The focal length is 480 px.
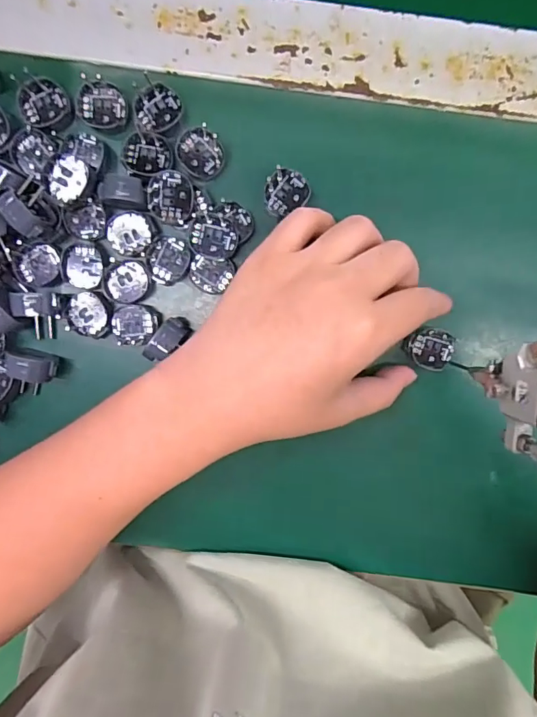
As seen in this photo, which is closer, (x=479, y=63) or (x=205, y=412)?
(x=205, y=412)

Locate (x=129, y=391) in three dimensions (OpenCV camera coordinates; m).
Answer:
(-0.071, 0.017, 0.244)

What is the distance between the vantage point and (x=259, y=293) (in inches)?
9.41

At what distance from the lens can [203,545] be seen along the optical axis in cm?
32.4

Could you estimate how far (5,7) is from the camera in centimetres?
27.7

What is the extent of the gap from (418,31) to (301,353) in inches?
8.14

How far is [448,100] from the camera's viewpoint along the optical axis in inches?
10.97

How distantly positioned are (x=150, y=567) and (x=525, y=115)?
0.372m

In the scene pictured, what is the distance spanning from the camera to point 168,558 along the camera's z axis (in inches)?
13.06

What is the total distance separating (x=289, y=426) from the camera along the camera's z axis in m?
0.237

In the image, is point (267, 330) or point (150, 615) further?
point (150, 615)

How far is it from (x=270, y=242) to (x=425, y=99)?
131 millimetres

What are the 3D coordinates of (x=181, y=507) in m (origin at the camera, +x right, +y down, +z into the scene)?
(-0.057, 0.098, 0.313)

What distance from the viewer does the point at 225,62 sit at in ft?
0.913

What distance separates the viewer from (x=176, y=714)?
22.3 centimetres

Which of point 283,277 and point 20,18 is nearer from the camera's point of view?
point 283,277

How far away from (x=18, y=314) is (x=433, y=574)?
0.324 m

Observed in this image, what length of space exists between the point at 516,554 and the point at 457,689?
101 millimetres

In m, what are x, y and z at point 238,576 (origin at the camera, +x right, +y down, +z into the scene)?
(-0.020, 0.142, 0.310)

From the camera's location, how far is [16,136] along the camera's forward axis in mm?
275

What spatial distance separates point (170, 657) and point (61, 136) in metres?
0.294
